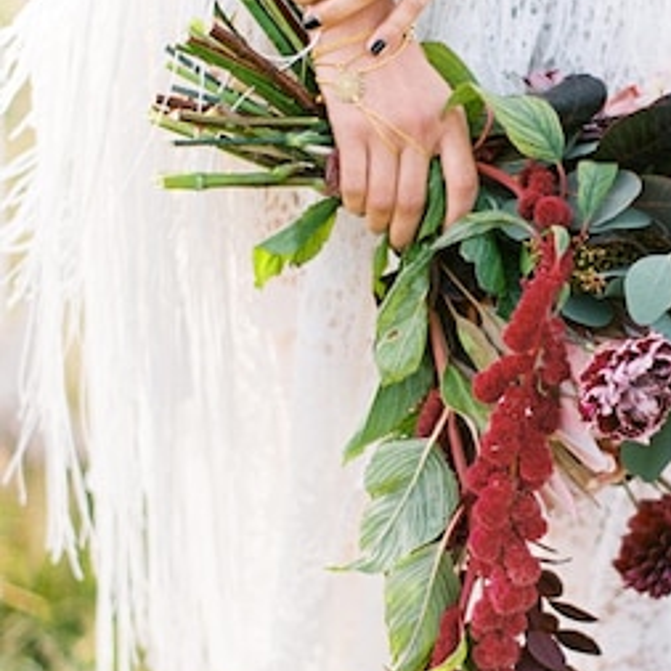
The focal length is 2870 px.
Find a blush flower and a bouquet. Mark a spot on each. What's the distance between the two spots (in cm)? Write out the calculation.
Blush flower: at (632, 385), depth ≈ 175.8 cm
Bouquet: at (568, 391), depth ≈ 193.0 cm
Gap in the image plane ≈ 3.9 cm
Depth gap = 193.0 - 175.8 = 17.2 cm
Straight-line distance = √(gap in the image plane² + depth gap²) = √(3.9² + 17.2²) = 17.6 cm
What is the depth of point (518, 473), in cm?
176.9
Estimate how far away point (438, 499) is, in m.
1.855
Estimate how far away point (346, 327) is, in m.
2.100
